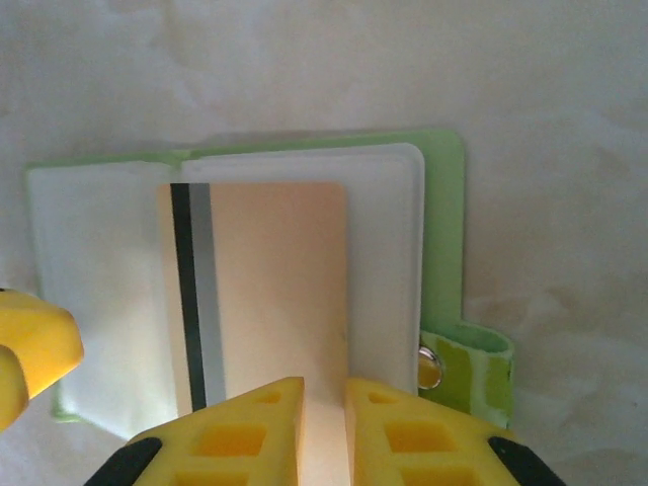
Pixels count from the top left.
Please estimate how far the open lime-green holder near (442, 233) lies from the spot at pixel (37, 223). In centimetres, please. Return JSON.
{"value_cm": 15.3}

How far is the open lime-green holder near (442, 233) from me, looking through this camera, in centimetres? Return JSON.
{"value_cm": 8.3}

Which one's further back, the spot at pixel (43, 215) or the spot at pixel (146, 301)? Return JSON.
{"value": "spot at pixel (43, 215)"}

Can you tell how far the spot at pixel (495, 147) is from the camera, in centimetres? Return JSON.
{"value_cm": 7.5}

Answer this for the image: the spot at pixel (412, 323) closer to the camera than the spot at pixel (42, 307)? Return JSON.
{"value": true}

At what distance from the camera does the spot at pixel (554, 21) appear, in centimetres? Return JSON.
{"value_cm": 6.7}

